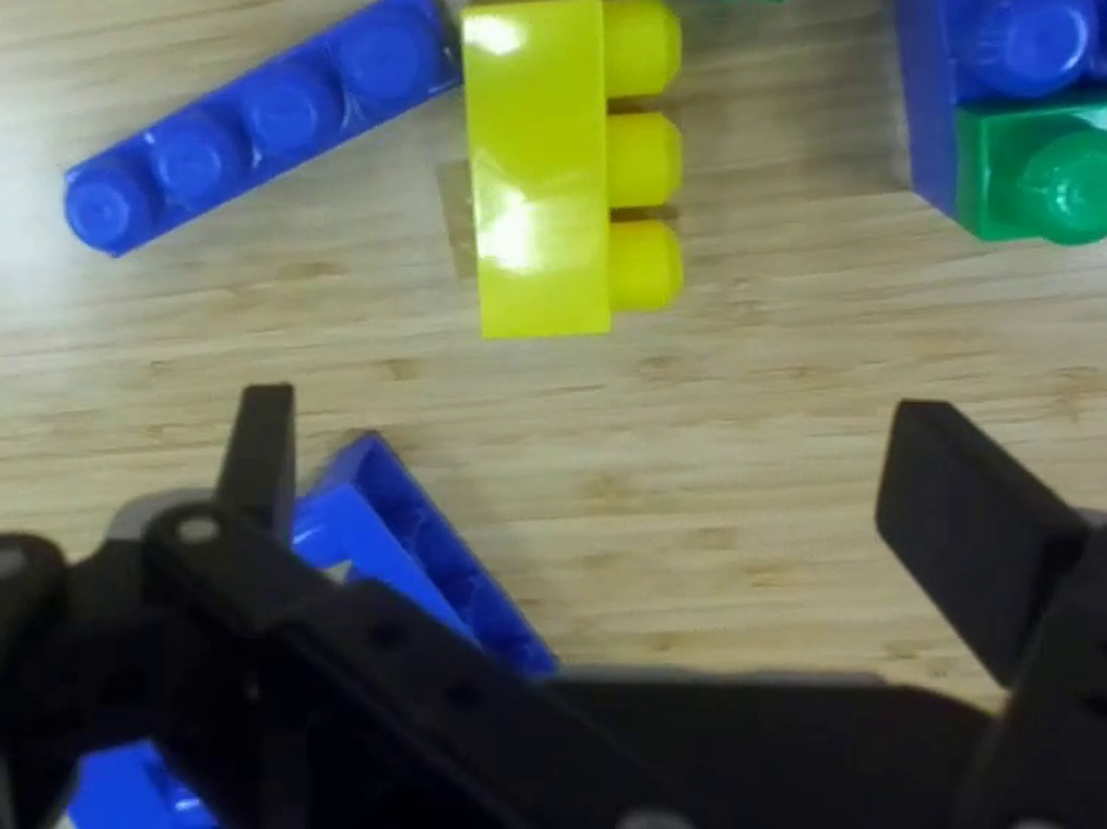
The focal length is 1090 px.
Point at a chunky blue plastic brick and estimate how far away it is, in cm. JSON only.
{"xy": [372, 66], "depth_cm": 29.6}
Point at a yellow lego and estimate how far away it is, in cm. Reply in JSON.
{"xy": [562, 54], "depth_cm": 29.4}
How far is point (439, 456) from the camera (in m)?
0.375
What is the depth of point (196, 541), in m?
0.112
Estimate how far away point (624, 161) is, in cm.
30.4
